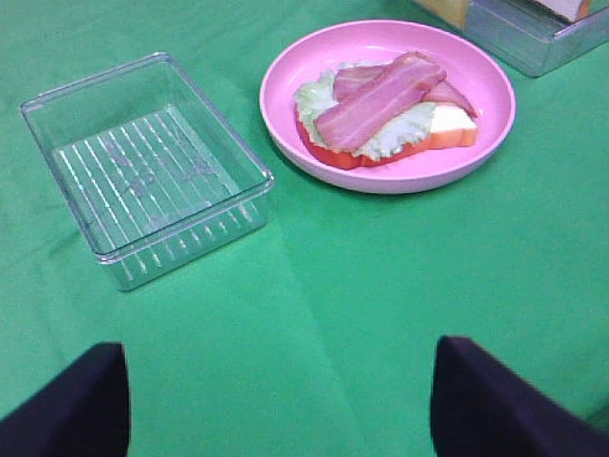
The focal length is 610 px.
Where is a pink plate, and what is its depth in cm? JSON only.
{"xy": [369, 39], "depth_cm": 58.2}
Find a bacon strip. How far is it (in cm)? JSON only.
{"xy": [349, 124], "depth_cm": 48.6}
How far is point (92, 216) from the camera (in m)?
0.480
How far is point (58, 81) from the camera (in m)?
0.597
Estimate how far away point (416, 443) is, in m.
0.355
